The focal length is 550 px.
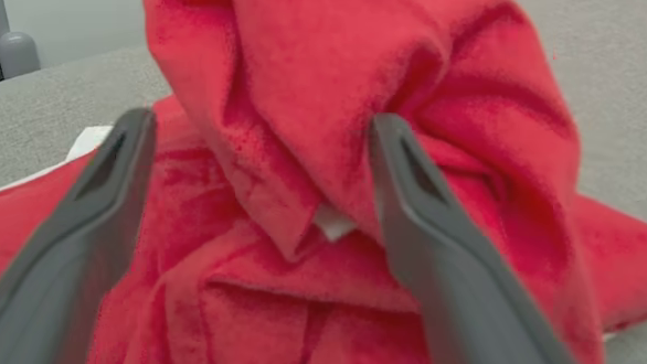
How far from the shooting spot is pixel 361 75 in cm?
10.9

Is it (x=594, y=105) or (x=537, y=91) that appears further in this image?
(x=594, y=105)

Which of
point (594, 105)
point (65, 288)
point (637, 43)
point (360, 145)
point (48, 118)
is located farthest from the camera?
point (637, 43)

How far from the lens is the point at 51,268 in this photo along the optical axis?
6.9cm

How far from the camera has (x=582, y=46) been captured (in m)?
0.387

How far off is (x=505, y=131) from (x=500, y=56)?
17 millimetres

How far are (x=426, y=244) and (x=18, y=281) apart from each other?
0.055 metres

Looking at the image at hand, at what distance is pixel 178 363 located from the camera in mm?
115

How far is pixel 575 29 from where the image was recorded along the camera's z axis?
41.0 cm

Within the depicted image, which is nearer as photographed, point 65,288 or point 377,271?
point 65,288

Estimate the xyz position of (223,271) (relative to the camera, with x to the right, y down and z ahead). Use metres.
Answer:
(-0.021, 0.019, 0.116)

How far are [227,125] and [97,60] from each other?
0.961 ft

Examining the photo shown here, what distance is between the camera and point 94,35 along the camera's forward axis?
618mm

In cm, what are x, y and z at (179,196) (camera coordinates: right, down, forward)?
(-3.6, 0.4, 13.4)

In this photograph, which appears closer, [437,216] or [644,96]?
[437,216]

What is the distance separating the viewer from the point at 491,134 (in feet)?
0.390

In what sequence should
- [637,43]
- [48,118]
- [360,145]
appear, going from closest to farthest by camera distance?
1. [360,145]
2. [48,118]
3. [637,43]

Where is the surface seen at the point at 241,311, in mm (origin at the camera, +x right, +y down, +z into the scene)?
(-18, 27, 118)

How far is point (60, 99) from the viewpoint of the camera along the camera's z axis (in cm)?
30.9

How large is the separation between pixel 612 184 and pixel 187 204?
230 millimetres

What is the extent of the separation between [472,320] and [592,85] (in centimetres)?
32.3

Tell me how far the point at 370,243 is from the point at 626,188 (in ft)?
0.696

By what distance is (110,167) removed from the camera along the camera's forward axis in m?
0.087
